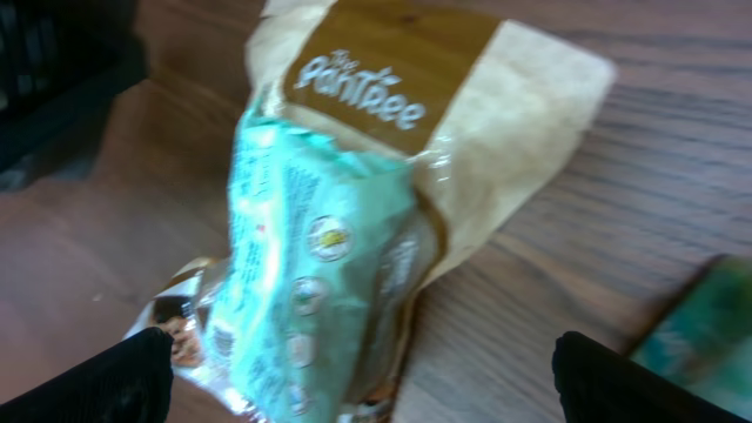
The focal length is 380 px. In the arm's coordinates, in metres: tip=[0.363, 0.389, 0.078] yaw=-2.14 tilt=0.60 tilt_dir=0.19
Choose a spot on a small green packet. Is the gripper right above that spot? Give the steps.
Small green packet: pixel (696, 350)
Where the gripper would land: (453, 287)
Offset right in the image ≈ 0.079 m
Offset up in the image ≈ -0.006 m
Image right, in the arm's axes = (cos(yaw), sin(yaw)) = (cos(-2.14), sin(-2.14)) = (-0.539, -0.842)
Image up, in the arm's axes = (-sin(yaw), cos(yaw)) = (0.842, -0.539)
Move = offset right × image right + offset up × image up = 0.079 × (-0.539, -0.842) + (-0.006) × (0.842, -0.539) = (-0.048, -0.063) m
Goal = tip + move = (0.363, 0.389) + (-0.048, -0.063) = (0.315, 0.326) m
Length of the move = √((-0.048)² + (-0.063)²) = 0.079 m
Lined up (within 0.02 m)? 0.079 ≥ 0.02, so no
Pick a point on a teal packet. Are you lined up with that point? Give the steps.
Teal packet: pixel (322, 199)
Where the gripper would land: (453, 287)
Offset right in the image ≈ -0.017 m
Offset up in the image ≈ 0.037 m
Image right, in the arm's axes = (cos(yaw), sin(yaw)) = (cos(-2.14), sin(-2.14)) = (-0.539, -0.842)
Image up, in the arm's axes = (-sin(yaw), cos(yaw)) = (0.842, -0.539)
Move = offset right × image right + offset up × image up = -0.017 × (-0.539, -0.842) + 0.037 × (0.842, -0.539) = (0.040, -0.006) m
Goal = tip + move = (0.363, 0.389) + (0.040, -0.006) = (0.403, 0.383) m
Length of the move = √(0.040² + (-0.006)²) = 0.040 m
Lined up (within 0.02 m)? 0.040 ≥ 0.02, so no
